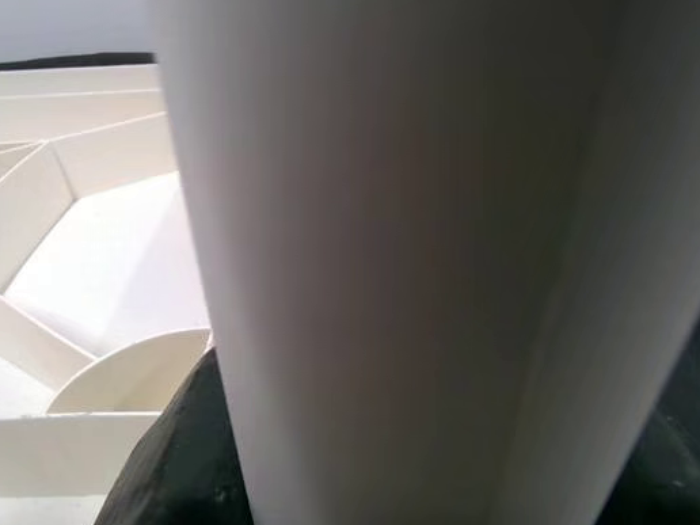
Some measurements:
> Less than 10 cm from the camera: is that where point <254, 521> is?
yes
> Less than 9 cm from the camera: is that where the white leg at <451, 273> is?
yes
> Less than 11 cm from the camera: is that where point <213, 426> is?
yes
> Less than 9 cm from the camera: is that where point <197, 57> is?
yes
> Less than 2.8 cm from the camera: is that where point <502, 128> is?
no
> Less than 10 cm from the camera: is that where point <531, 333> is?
yes
